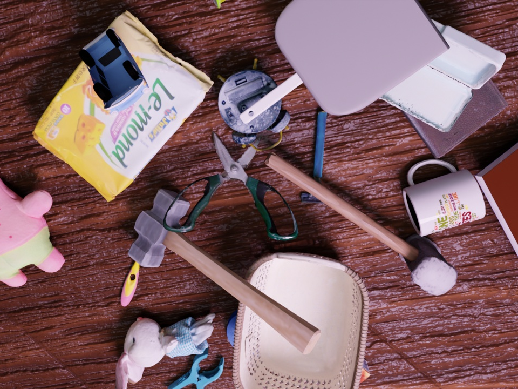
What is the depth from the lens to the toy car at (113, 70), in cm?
60.3
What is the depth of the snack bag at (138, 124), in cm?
71.6
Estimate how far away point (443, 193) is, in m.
0.69
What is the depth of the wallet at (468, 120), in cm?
70.1
